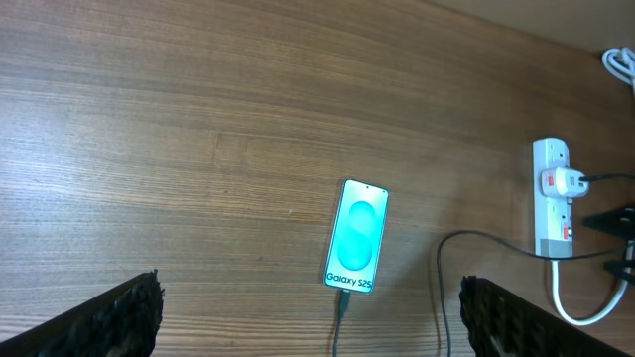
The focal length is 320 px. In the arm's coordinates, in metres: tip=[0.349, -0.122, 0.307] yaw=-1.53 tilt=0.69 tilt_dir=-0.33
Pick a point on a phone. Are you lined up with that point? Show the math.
Phone: at (360, 218)
Spot straight below the gripper: (242, 250)
Offset right in the image ≈ 0.156 m
Offset up in the image ≈ 0.044 m
Image right, in the arm's axes = (cos(yaw), sin(yaw)) = (cos(-1.53), sin(-1.53)) = (0.041, -0.999)
Image up, in the arm's axes = (-sin(yaw), cos(yaw)) = (0.999, 0.041)
Move = offset right * image right + offset up * image up = 0.156 * (0.041, -0.999) + 0.044 * (0.999, 0.041) = (0.050, -0.154) m
Target = tip + move = (0.349, -0.122) + (0.050, -0.154) = (0.399, -0.276) m
Distance to move = sqrt(0.050^2 + (-0.154)^2) = 0.162 m
Lined up (within 0.02 m)? 0.162 >= 0.02, so no
